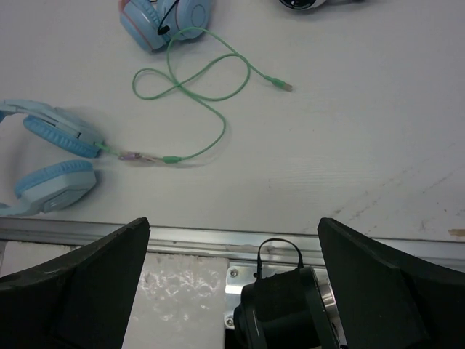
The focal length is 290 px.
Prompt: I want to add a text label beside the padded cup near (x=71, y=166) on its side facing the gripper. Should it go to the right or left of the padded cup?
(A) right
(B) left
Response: A

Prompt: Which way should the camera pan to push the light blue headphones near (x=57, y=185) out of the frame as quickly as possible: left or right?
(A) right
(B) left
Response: A

